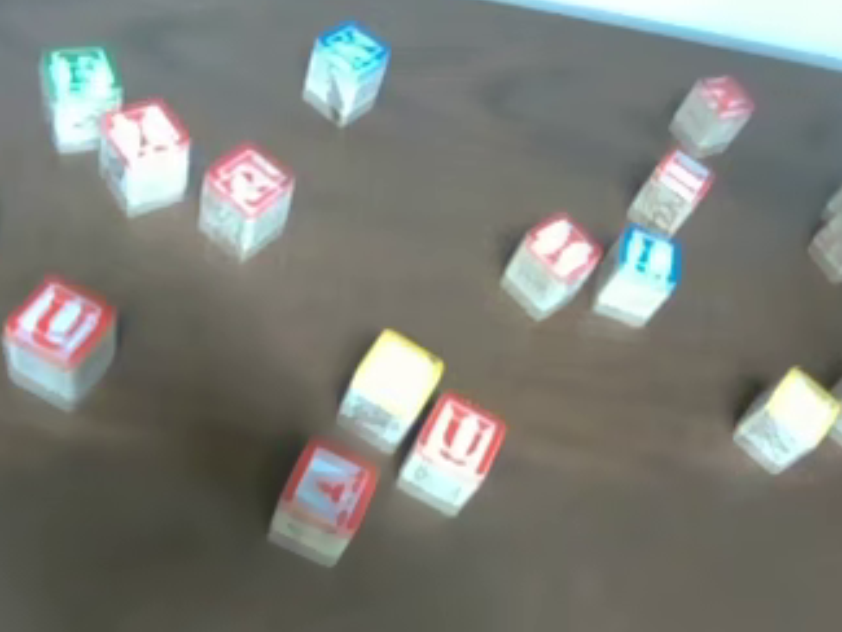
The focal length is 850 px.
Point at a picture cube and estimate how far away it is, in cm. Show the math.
Pixel: (348, 55)
Edge pixels: (324, 111), (366, 28)
Span in pixels = sqrt((366 - 324)**2 + (111 - 28)**2) = 93 px
Actual span ~ 4.8 cm
Depth = focal length * actual span / span in pixels = 850 * 4.8 / 93 = 43.9 cm
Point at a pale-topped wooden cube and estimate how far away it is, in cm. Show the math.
Pixel: (146, 135)
Edge pixels: (129, 108), (162, 206)
Span in pixels = sqrt((162 - 129)**2 + (206 - 108)**2) = 103 px
Actual span ~ 4.5 cm
Depth = focal length * actual span / span in pixels = 850 * 4.5 / 103 = 37.1 cm
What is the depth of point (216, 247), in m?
0.391
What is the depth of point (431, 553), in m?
0.346
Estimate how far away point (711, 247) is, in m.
0.488
